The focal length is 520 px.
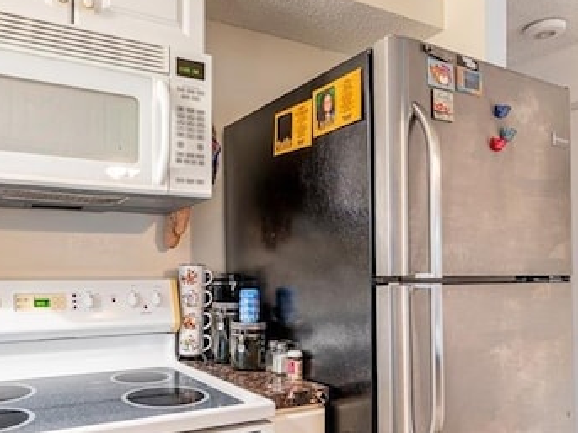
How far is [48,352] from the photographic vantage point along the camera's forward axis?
1484mm

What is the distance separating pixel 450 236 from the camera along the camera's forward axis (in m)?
1.36

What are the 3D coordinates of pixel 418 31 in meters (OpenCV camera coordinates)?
(0.48, -0.71, 2.15)

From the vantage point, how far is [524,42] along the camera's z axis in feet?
9.23

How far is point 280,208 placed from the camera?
1696 mm

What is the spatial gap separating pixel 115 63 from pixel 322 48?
3.87ft

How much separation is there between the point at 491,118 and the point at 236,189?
34.5 inches

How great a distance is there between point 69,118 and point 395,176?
83 cm

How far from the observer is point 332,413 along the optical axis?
1426 mm

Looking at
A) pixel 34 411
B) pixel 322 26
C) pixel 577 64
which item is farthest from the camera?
pixel 577 64

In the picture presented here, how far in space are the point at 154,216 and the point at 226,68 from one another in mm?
668

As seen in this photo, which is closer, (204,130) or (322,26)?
(204,130)

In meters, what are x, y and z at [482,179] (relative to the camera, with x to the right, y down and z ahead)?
(0.49, -0.09, 1.45)

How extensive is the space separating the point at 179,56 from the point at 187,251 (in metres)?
0.72

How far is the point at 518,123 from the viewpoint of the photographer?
1.54 metres

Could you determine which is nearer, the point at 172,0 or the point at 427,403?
the point at 427,403

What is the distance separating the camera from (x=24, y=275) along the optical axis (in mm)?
1563

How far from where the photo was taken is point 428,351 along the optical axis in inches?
51.1

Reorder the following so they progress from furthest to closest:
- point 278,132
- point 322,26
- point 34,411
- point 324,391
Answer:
1. point 322,26
2. point 278,132
3. point 324,391
4. point 34,411

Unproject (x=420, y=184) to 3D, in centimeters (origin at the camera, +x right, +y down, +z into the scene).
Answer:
(31, -7, 133)

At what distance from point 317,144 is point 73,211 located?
32.6 inches

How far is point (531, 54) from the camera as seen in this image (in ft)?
9.83

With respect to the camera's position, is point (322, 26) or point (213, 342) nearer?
point (213, 342)
